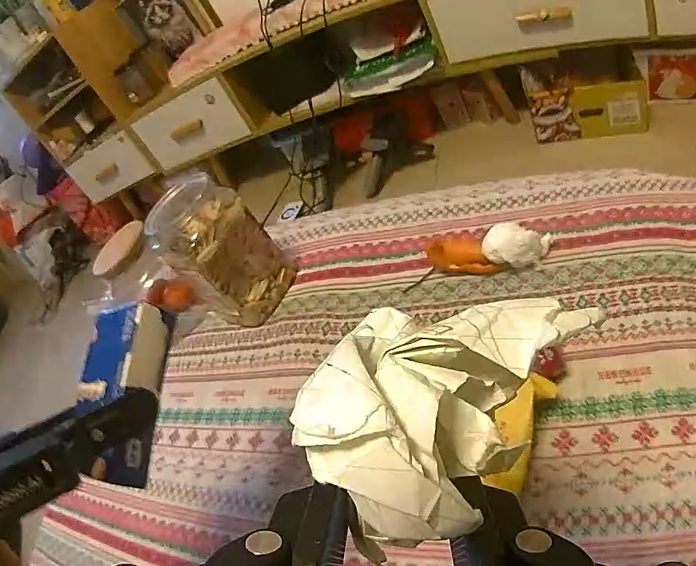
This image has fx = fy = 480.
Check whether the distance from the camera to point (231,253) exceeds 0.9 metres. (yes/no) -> no
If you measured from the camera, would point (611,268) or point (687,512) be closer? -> point (687,512)
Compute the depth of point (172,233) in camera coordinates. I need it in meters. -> 0.433 metres
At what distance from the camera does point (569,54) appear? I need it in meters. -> 0.932 metres
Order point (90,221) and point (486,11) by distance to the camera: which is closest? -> point (486,11)
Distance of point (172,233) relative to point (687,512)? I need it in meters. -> 0.471 metres
